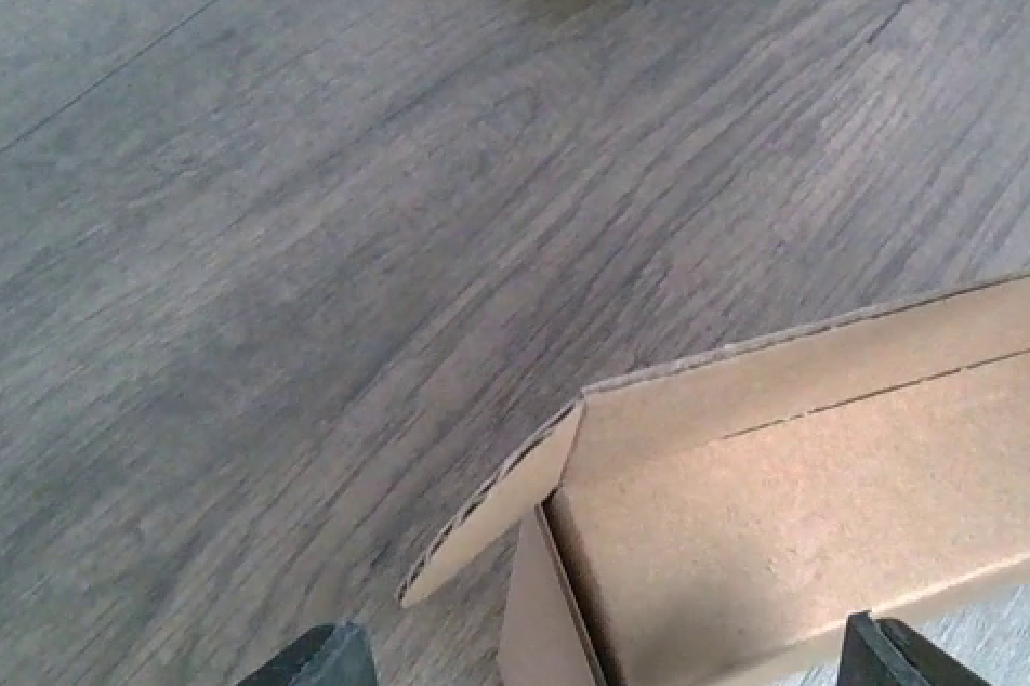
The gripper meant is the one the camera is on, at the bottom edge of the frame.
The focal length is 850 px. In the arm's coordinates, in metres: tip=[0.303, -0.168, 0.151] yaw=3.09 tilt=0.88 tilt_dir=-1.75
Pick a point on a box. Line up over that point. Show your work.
Box: pixel (909, 457)
Where the gripper would land: (599, 681)
Gap right in the image ≈ 0.044 m
Gap up in the image ≈ 0.030 m
Image right, in the arm's axes = (cos(yaw), sin(yaw)) = (cos(3.09), sin(3.09)) = (-0.999, 0.052)
Image up, in the arm's axes = (-sin(yaw), cos(yaw)) = (-0.052, -0.999)
Move = gap right · image right + gap up · image up = 0.044 · (-0.999, 0.052) + 0.030 · (-0.052, -0.999) = (-0.046, -0.028) m
New position = tip + move = (0.303, -0.168) + (-0.046, -0.028) = (0.257, -0.196) m
Length of the move = √((-0.046)² + (-0.028)²) = 0.054 m
Lined up already (within 0.02 m)? 0.054 ≥ 0.02, so no
